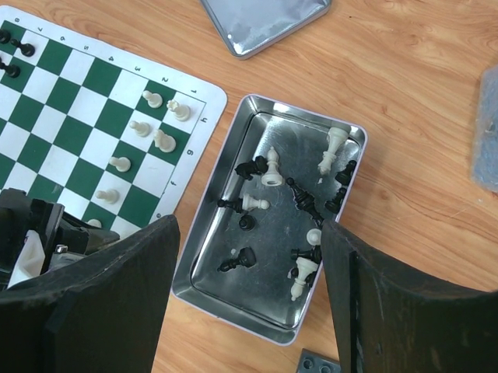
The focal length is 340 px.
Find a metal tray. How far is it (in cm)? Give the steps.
Position in the image: (243, 295)
Opposite edges: (205, 193), (307, 231)
Size in the image = sqrt((307 - 205)^2 + (231 - 193)^2) = 109 px
Real size: about 10.3 cm
Distance = focal length * real size / size in the image = 340 * 10.3 / 109 = 32.1 cm
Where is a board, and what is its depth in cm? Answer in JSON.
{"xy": [43, 134], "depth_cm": 38.3}
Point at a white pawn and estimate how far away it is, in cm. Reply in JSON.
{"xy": [271, 179], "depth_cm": 31.2}
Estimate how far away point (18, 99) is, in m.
0.396
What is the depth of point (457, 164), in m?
0.305
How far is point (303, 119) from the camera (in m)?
0.309
